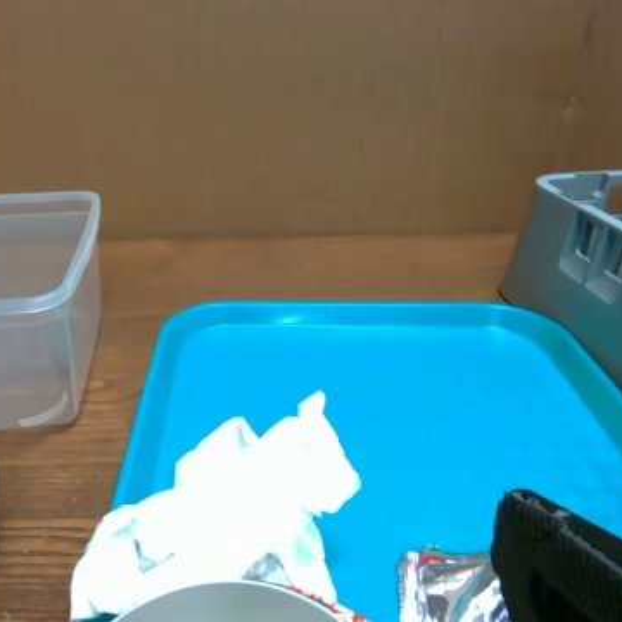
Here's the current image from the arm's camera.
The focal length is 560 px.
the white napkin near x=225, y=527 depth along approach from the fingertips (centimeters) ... 10.4
